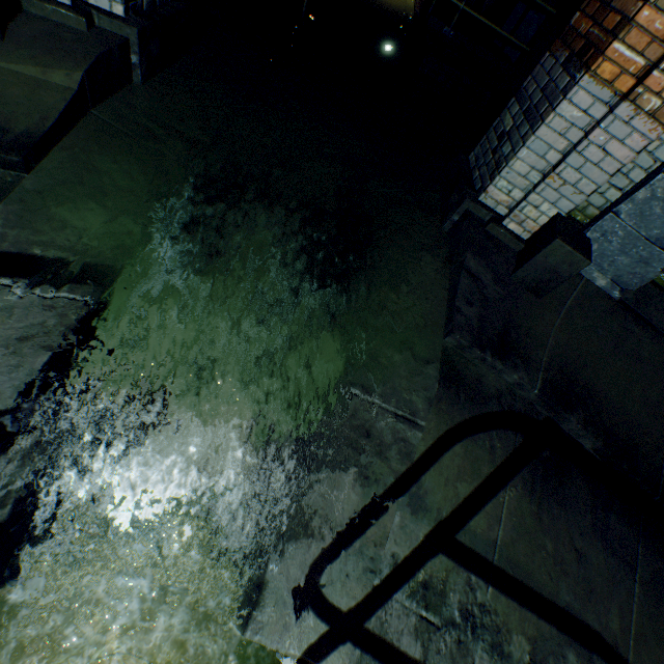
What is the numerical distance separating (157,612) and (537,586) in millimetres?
11334

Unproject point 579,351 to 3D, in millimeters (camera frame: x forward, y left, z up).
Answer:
(2840, -2117, -164)

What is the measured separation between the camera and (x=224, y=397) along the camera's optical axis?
2010mm

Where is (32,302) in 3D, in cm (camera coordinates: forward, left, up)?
(165, 149, 15)

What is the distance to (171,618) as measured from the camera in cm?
916

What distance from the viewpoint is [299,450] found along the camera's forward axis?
2.05m

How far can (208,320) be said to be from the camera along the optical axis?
6.97 feet

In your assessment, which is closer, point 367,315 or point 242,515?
point 242,515

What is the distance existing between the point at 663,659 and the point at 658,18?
380 cm

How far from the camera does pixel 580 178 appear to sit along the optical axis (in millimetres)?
2641

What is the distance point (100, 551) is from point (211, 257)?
1050 cm

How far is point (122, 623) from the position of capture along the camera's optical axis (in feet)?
29.0

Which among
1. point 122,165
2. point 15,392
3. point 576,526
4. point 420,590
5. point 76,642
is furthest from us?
point 76,642

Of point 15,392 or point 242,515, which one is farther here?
point 242,515

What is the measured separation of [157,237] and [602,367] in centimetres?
369

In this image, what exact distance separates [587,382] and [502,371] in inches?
33.3

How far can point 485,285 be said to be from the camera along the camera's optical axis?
2.83m

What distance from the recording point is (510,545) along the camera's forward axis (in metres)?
1.87

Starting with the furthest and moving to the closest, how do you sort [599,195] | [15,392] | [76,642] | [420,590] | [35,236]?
[76,642]
[599,195]
[35,236]
[420,590]
[15,392]

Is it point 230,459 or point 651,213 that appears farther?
point 651,213

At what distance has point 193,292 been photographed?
2189 mm

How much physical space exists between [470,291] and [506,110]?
195cm

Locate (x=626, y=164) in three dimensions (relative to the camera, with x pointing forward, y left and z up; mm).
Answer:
(2469, -2187, 1246)
